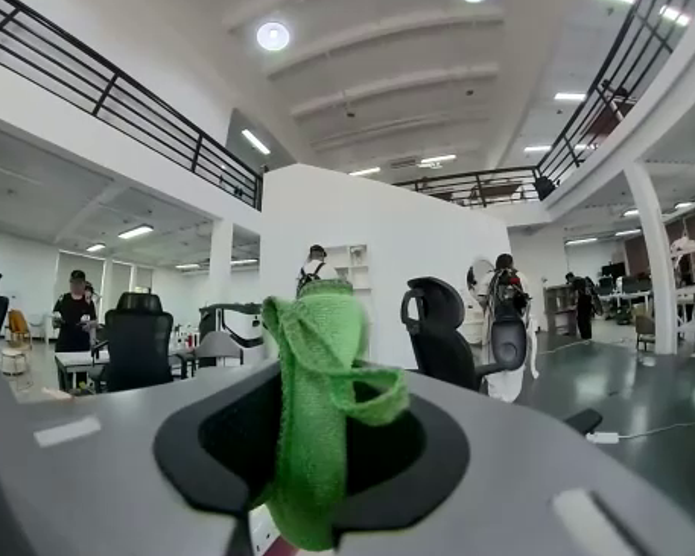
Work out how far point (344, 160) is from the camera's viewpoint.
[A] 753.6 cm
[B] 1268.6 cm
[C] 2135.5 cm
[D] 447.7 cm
[A]
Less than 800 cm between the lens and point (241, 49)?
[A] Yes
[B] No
[A]
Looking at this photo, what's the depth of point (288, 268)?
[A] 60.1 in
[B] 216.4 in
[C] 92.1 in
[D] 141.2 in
[D]
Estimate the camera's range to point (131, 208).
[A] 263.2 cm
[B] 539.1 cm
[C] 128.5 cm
[A]
